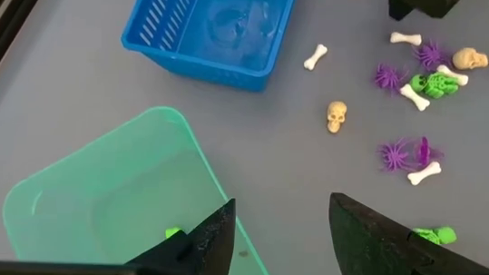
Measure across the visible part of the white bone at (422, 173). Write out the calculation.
True span ≈ 2.5 cm
Edge pixels: (410, 180), (439, 165)
Span in the image = sqrt((439 - 410)^2 + (180 - 165)^2) = 33 px
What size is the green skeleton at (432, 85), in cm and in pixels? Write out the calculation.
True span ≈ 3.5 cm
Edge pixels: (412, 88), (456, 83)
Span in the image = sqrt((456 - 412)^2 + (88 - 83)^2) = 44 px
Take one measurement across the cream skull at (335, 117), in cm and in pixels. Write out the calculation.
True span ≈ 2.4 cm
Edge pixels: (334, 133), (338, 102)
Span in the image = sqrt((338 - 334)^2 + (133 - 102)^2) = 31 px
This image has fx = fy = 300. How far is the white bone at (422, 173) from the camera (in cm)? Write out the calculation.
Depth = focal length * true span / span in the image = 300 * 2.5 / 33 = 22.7 cm
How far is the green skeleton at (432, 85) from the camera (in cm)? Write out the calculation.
Depth = focal length * true span / span in the image = 300 * 3.5 / 44 = 23.9 cm
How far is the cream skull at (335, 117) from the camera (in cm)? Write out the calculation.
Depth = focal length * true span / span in the image = 300 * 2.4 / 31 = 23.2 cm
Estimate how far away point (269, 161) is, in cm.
23.8
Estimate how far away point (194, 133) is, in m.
0.249
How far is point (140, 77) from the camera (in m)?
0.266
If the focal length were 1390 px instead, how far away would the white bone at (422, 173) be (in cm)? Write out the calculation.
Depth = focal length * true span / span in the image = 1390 * 2.5 / 33 = 105.3 cm
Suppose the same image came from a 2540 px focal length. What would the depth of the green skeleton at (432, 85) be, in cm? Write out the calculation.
Depth = focal length * true span / span in the image = 2540 * 3.5 / 44 = 202.0 cm
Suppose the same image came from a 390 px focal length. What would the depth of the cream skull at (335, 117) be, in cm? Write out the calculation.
Depth = focal length * true span / span in the image = 390 * 2.4 / 31 = 30.2 cm
